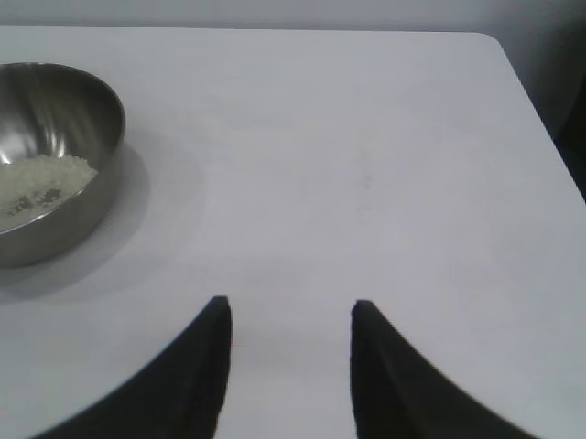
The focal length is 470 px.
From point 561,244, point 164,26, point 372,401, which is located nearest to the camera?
point 372,401

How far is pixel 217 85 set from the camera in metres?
0.36

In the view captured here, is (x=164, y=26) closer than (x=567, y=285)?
No

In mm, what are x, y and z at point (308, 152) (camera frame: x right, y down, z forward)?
(8, -38, 311)

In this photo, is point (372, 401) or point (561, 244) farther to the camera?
point (561, 244)

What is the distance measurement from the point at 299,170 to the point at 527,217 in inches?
5.39

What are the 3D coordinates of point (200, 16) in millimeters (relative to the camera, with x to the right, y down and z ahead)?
(-87, -177, 434)

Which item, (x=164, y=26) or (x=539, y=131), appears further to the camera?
(x=164, y=26)

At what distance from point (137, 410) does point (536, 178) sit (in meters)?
0.28

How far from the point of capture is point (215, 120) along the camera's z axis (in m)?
0.34

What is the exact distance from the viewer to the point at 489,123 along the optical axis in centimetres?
32.6

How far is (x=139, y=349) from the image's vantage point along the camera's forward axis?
0.23 metres

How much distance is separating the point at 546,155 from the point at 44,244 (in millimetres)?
296

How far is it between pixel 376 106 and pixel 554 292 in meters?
0.17

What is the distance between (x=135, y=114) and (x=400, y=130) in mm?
188

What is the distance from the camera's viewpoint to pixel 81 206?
0.22 m

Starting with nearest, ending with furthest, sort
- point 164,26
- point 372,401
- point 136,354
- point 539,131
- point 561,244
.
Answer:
point 372,401 → point 136,354 → point 561,244 → point 539,131 → point 164,26

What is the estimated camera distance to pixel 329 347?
0.732 feet

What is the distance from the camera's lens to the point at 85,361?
0.726ft

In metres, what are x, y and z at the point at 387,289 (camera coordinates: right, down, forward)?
(0.047, 0.041, 0.243)

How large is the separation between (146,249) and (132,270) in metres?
0.01

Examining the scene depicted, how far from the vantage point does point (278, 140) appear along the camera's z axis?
32.0 centimetres

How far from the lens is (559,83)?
1.584 ft
